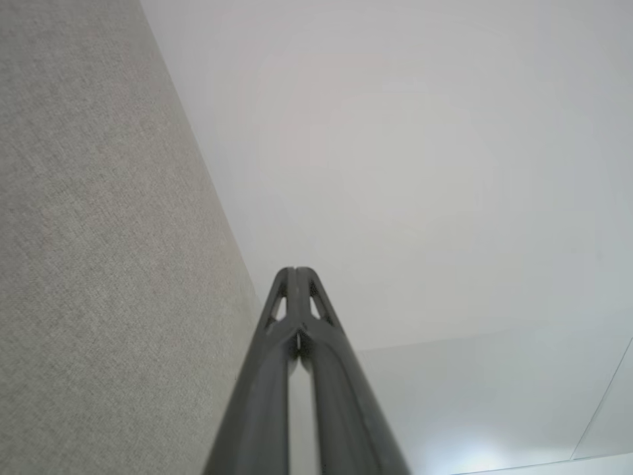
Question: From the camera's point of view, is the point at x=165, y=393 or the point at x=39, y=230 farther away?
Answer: The point at x=165, y=393

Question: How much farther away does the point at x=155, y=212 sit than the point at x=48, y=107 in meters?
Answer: 0.084 m

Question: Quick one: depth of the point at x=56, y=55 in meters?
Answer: 0.189 m

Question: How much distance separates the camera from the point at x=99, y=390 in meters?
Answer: 0.181 m

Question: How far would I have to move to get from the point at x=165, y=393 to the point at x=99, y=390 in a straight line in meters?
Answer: 0.063 m

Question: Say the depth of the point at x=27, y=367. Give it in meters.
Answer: 0.145 m

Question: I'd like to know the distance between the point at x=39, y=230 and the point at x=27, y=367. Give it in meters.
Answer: 0.068 m

